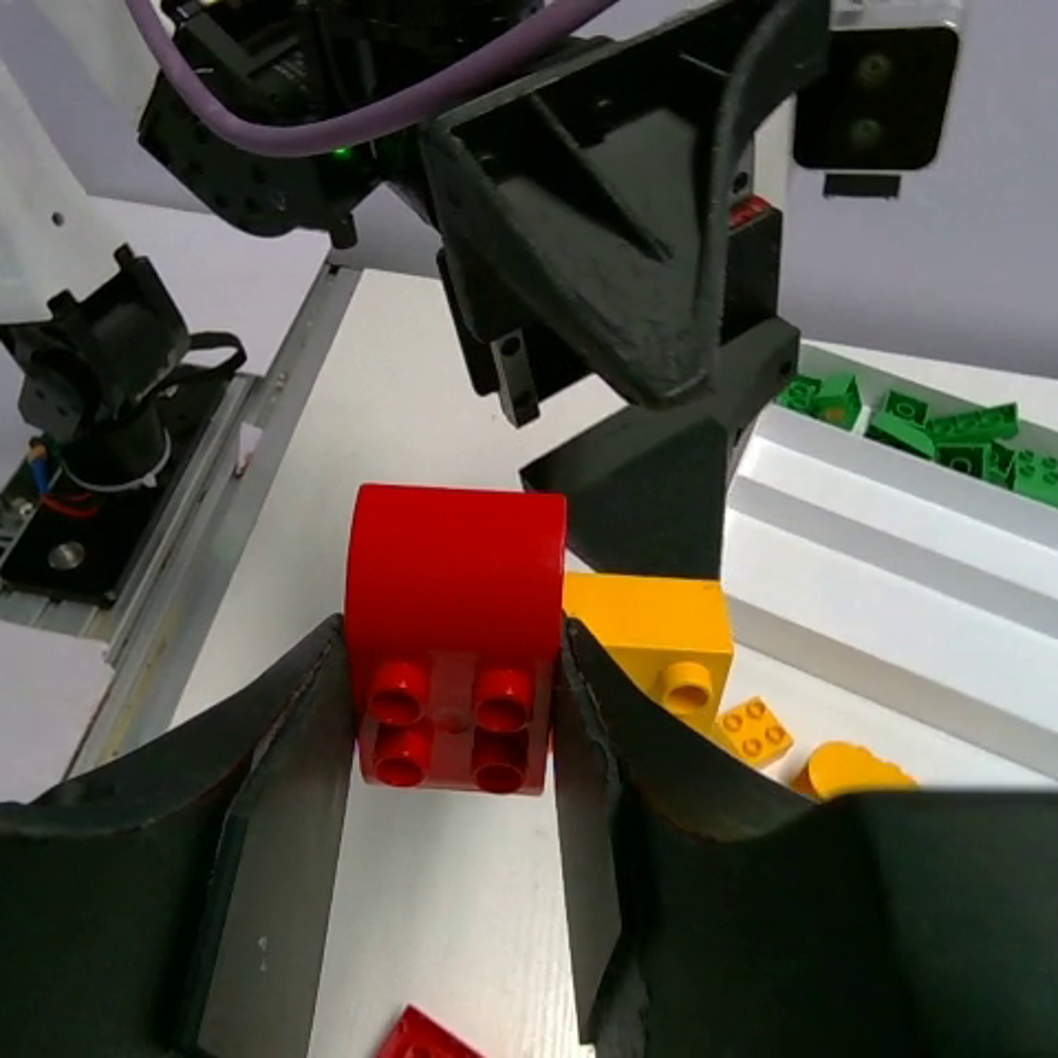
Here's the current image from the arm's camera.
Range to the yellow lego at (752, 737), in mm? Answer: That's 456 mm.
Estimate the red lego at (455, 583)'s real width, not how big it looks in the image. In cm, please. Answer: My estimate is 3.1 cm.
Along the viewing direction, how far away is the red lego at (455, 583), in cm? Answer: 12.4 cm, roughly.
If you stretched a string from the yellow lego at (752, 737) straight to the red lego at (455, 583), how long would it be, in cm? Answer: roughly 37.5 cm
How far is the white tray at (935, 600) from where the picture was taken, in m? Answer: I'd estimate 0.547 m.
